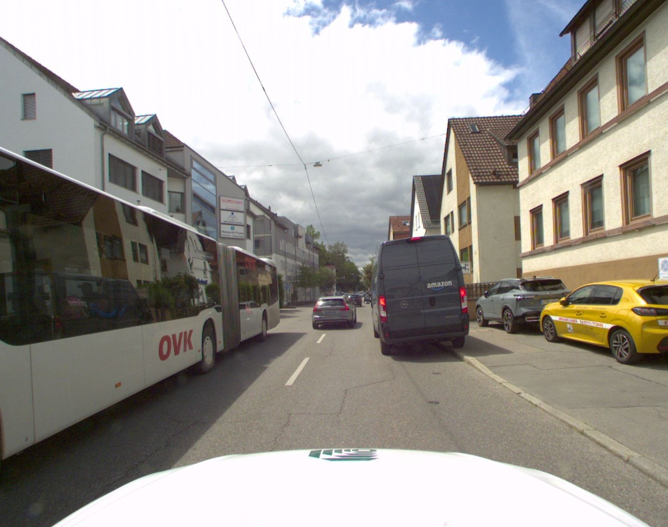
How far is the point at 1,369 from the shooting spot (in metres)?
3.55

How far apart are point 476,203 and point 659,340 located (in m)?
17.4

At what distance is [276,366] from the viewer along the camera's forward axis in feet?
28.4

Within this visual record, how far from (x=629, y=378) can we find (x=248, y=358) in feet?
25.3

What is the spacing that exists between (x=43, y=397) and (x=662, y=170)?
12.1 meters

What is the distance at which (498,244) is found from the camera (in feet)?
75.1

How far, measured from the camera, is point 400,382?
685cm

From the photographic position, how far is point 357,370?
790 centimetres

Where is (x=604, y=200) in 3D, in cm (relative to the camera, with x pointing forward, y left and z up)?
(1166, -755, 170)

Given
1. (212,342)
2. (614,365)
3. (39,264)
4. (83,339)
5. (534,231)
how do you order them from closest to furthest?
1. (83,339)
2. (39,264)
3. (614,365)
4. (212,342)
5. (534,231)

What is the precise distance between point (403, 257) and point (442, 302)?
135 centimetres

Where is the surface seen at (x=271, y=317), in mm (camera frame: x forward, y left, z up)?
(15528, 2354, -2041)

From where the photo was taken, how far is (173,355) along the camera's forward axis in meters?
6.66

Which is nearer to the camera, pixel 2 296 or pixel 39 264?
pixel 2 296

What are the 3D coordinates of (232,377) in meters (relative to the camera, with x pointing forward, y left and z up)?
(7.67, 1.91, -2.13)

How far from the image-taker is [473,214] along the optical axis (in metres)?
23.7

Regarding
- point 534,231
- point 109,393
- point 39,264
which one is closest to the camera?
point 109,393

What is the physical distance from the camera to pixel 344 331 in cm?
1679

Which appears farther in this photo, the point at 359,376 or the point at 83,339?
the point at 359,376

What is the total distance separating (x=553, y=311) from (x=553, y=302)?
0.92ft

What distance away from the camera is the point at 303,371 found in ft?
26.2

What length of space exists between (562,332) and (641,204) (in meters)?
4.27

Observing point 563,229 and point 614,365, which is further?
point 563,229
